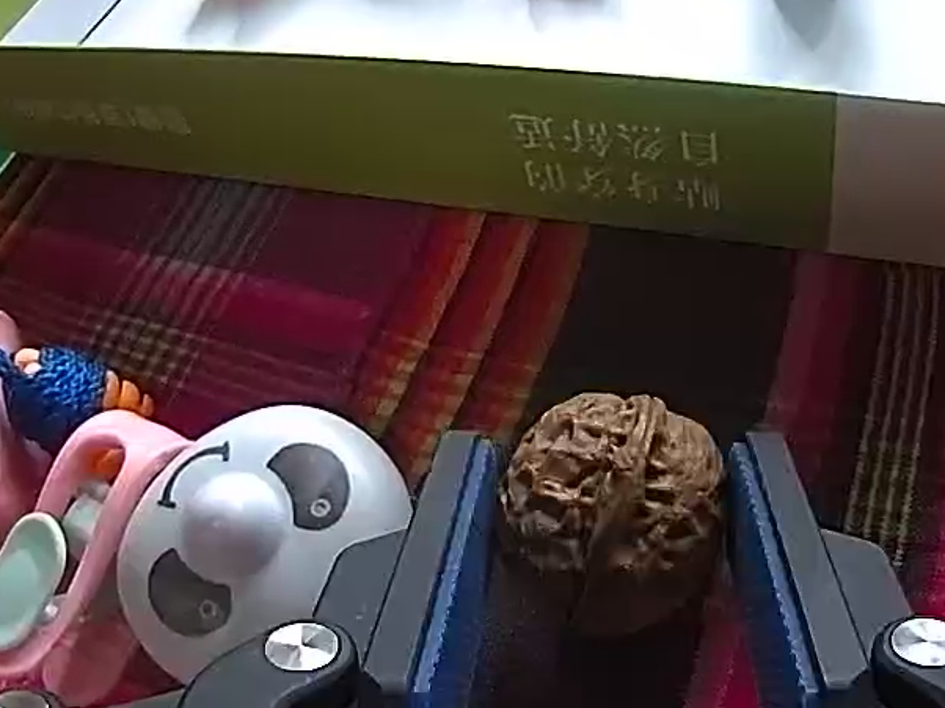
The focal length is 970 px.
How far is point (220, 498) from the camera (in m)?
0.119
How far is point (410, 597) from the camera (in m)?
0.087
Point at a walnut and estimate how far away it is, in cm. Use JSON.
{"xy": [611, 495], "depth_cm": 11.0}
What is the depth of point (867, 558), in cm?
9.3
